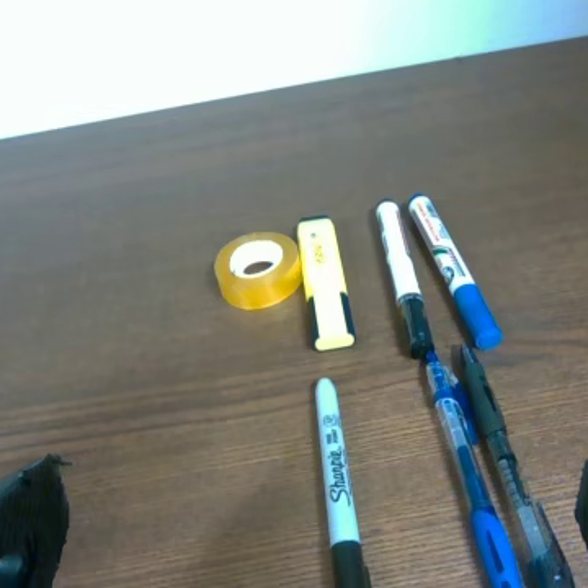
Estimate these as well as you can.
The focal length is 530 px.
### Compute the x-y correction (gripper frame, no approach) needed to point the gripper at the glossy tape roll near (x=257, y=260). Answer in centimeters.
In the gripper frame, pointing the fingers straight at the glossy tape roll near (x=257, y=260) calls for a shift of 4.7 cm left and 5.5 cm down.

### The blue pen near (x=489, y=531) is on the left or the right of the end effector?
For the blue pen near (x=489, y=531), it's right.

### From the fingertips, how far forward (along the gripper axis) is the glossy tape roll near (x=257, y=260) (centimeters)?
Estimated 25.3 cm.

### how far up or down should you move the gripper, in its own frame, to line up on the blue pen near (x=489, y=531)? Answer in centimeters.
In the tool frame, the vertical correction needed to align with the blue pen near (x=489, y=531) is 10.4 cm down.

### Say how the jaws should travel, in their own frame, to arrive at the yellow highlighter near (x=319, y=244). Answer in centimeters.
You'd move 0.7 cm left, 4.6 cm down and 26.0 cm forward.

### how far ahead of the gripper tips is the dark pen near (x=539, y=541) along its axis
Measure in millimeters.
Around 79 mm forward.

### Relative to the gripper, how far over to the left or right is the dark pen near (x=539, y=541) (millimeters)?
Probably 84 mm right.

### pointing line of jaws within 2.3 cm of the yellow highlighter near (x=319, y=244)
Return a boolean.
False

